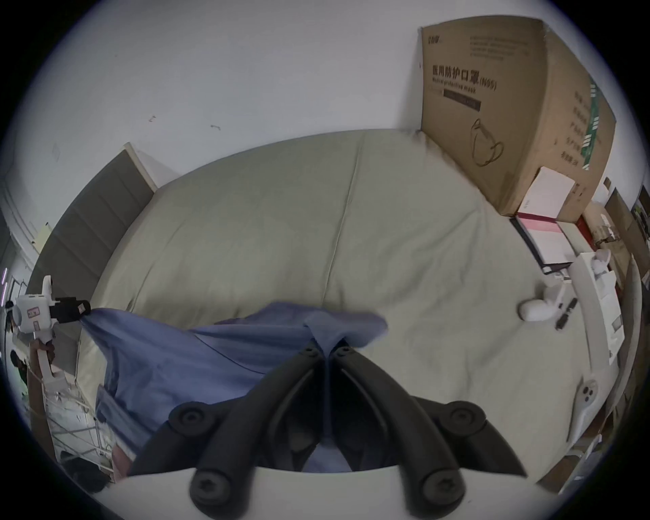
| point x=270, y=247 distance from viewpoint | 352 mm |
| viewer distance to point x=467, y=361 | 188 mm |
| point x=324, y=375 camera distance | 85 mm |
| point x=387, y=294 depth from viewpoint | 266 mm |
